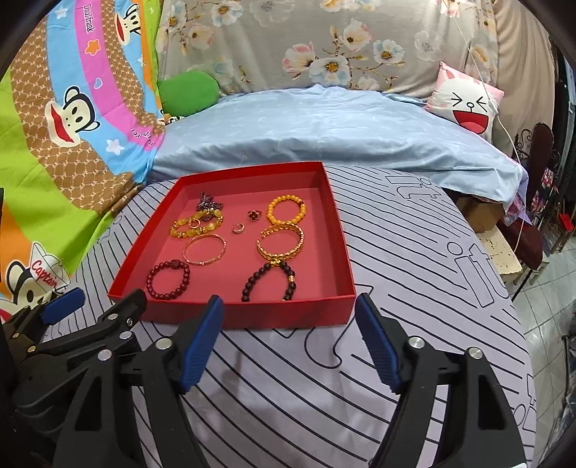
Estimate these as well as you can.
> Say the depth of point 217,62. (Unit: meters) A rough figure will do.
About 0.86 meters
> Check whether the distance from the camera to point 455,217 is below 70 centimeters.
Yes
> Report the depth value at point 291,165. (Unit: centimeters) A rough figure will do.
About 33 centimeters
